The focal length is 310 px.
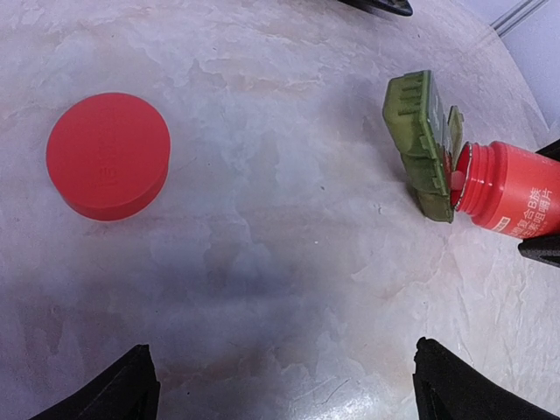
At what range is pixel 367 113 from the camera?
0.19 metres

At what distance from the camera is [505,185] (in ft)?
0.42

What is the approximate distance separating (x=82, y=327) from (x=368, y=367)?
131mm

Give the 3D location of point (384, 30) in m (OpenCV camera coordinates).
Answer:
(0.097, -0.170, 0.246)

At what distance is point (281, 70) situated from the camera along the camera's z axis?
174mm

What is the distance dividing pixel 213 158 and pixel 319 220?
0.06 metres

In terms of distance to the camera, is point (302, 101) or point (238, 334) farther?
point (302, 101)

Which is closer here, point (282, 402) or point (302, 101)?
point (282, 402)

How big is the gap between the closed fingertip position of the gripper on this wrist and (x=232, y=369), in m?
0.03

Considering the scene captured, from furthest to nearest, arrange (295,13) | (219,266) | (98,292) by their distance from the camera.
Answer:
(295,13), (219,266), (98,292)

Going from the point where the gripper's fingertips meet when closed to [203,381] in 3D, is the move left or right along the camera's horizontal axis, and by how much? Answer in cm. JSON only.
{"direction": "left", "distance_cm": 3.2}

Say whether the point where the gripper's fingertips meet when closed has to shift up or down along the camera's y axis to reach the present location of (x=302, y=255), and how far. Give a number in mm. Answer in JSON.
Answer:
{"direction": "up", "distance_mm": 30}

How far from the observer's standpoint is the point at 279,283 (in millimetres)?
133

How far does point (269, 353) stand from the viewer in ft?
0.40

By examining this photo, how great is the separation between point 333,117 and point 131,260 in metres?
0.14

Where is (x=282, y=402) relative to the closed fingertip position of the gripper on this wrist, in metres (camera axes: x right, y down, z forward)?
(-0.001, 0.032, 0.022)

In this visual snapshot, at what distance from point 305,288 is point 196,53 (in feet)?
0.45

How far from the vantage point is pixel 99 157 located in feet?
0.33

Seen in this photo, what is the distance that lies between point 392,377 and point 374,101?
0.17 m

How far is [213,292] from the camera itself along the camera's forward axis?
0.397ft

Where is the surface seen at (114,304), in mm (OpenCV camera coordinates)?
(-64, 36, 104)

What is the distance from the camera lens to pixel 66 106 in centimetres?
11.7

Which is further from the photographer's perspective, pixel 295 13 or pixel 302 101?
pixel 295 13

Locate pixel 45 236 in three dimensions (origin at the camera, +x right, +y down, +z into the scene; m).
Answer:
(-0.095, 0.010, 0.099)

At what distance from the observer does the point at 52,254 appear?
99mm

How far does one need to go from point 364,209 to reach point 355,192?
1.1 cm

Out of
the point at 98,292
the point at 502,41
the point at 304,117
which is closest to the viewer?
the point at 98,292
